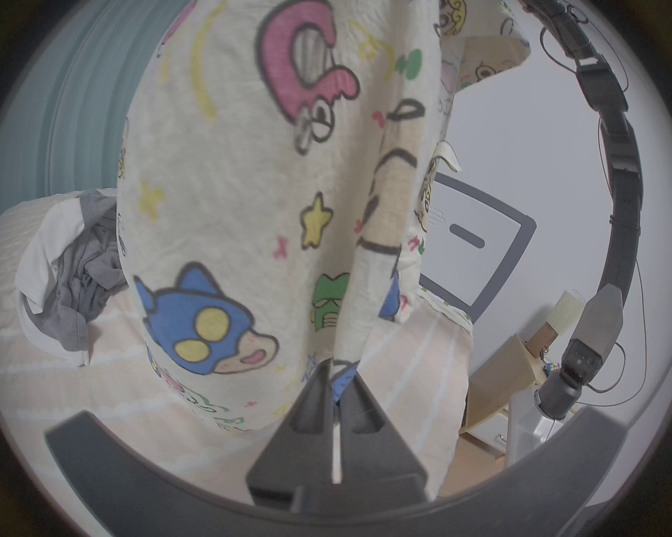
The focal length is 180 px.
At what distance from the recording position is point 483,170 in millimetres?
537

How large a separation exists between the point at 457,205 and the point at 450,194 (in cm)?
5.4

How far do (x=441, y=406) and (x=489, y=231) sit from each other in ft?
2.130

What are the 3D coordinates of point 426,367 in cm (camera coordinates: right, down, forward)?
(19.3, 21.0, 32.9)

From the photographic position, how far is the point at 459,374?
33.7cm

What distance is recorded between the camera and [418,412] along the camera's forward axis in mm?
233

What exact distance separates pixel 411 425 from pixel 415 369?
0.398 feet

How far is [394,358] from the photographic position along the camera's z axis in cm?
32.5

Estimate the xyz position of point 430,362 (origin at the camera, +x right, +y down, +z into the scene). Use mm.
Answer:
(212, 210, 348)

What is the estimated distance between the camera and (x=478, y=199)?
574 mm

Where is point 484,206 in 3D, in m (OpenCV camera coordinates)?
(0.584, -0.241, 0.563)

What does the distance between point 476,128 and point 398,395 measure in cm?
95.1

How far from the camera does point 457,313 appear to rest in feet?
1.911

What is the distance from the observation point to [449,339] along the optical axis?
17.55 inches

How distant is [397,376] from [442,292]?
0.559 metres

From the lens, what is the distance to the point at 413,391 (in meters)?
0.269

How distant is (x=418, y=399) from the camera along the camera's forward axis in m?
0.255

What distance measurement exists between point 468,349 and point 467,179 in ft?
2.084
